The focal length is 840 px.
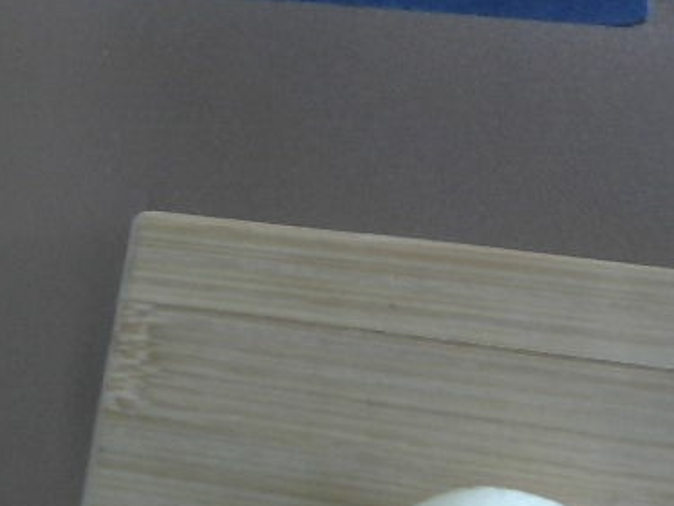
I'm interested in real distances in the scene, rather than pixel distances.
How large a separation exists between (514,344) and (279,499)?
0.183ft

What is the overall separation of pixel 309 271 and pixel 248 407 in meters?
0.030

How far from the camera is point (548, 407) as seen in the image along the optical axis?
0.162 metres

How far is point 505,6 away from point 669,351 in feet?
0.285

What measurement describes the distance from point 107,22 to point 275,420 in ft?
0.349

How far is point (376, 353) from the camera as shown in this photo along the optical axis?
170 mm

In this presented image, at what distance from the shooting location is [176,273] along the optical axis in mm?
180

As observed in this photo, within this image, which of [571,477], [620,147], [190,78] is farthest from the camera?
[190,78]

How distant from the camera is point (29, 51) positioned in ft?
0.692

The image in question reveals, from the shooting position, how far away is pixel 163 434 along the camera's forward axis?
0.176m

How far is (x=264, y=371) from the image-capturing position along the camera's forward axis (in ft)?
0.569

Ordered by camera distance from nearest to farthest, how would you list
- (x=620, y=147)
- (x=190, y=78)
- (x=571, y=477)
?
1. (x=571, y=477)
2. (x=620, y=147)
3. (x=190, y=78)

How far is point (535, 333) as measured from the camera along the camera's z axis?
164 millimetres

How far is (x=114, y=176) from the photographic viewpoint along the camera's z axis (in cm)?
20.4

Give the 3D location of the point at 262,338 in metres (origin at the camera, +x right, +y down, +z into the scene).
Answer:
(-0.015, 0.017, 0.174)

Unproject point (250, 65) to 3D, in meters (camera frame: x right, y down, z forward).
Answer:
(-0.021, -0.045, 0.200)

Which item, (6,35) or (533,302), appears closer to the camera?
(533,302)

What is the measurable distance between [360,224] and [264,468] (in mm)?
57

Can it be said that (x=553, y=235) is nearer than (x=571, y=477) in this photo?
No

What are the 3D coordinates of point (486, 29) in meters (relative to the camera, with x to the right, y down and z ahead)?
(0.035, -0.052, 0.191)

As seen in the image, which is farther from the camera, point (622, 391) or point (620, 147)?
point (620, 147)

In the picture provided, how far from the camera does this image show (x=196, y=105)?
0.662 ft

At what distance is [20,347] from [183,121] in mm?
64
